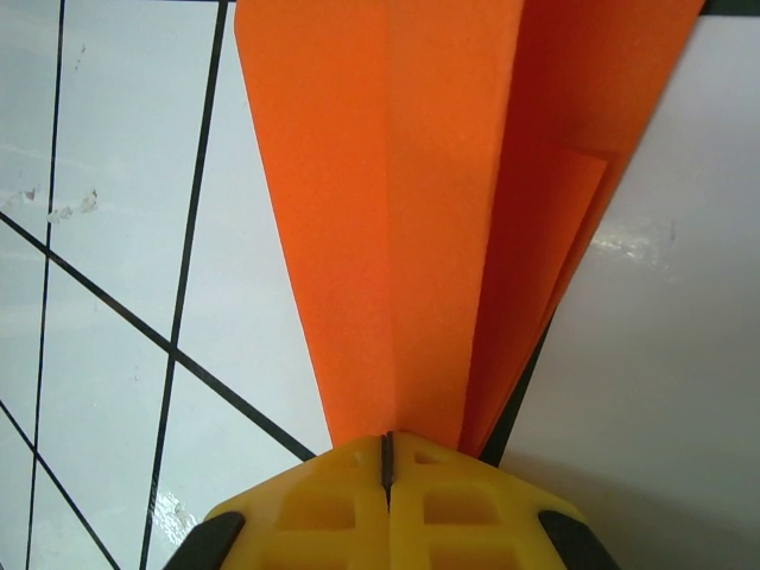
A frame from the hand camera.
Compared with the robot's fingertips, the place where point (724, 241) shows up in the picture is higher.
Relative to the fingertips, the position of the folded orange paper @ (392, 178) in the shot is higher.
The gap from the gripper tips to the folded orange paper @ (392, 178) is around 0.055m.
